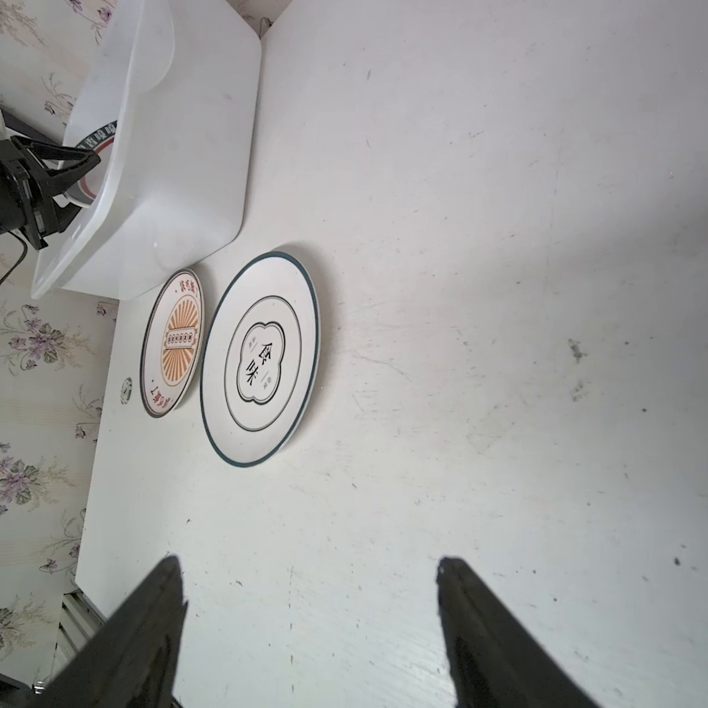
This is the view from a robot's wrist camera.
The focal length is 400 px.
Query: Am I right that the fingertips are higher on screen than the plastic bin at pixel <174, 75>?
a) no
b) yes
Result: a
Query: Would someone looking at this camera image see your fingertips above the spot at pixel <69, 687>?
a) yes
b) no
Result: a
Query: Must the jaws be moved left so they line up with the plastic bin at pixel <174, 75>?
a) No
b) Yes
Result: b
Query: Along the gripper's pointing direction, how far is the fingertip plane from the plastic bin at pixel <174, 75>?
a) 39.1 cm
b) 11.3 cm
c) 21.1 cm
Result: a
